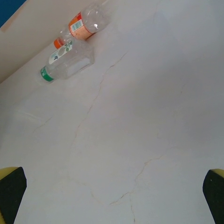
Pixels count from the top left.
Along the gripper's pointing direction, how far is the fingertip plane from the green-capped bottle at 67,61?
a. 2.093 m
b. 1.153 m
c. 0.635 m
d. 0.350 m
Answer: d.
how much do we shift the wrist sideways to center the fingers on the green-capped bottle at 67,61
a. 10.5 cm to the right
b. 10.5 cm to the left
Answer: b.
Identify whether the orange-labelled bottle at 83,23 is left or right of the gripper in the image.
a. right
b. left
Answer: b.
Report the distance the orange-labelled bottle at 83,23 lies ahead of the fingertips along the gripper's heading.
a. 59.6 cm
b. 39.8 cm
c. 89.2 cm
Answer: b.
